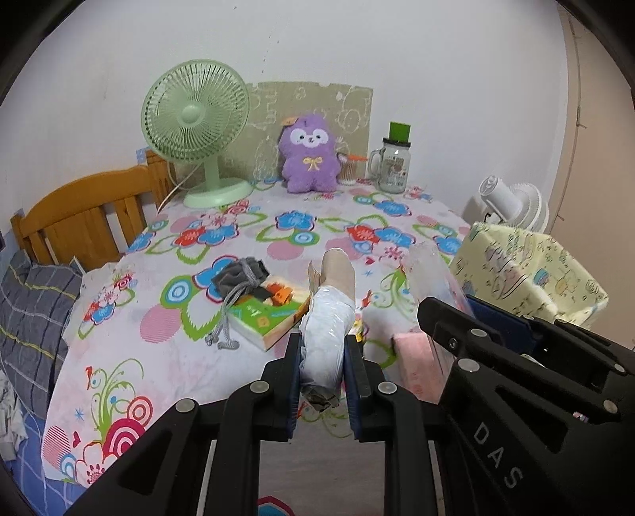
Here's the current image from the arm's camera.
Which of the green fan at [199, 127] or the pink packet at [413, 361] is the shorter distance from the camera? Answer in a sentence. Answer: Of the pink packet at [413, 361] and the green fan at [199, 127], the one nearer the lens is the pink packet.
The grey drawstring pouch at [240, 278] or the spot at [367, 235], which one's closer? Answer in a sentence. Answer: Looking at the spot at [367, 235] and the grey drawstring pouch at [240, 278], what sits nearer the lens is the grey drawstring pouch at [240, 278].
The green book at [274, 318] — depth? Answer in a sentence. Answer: From the lens, the green book at [274, 318] is about 8.8 inches away.
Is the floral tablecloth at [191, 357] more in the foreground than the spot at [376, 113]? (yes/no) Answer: yes
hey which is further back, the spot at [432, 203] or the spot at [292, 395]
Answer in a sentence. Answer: Between the spot at [432, 203] and the spot at [292, 395], the one lying at greater depth is the spot at [432, 203].
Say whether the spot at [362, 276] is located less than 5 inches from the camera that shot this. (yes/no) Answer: no
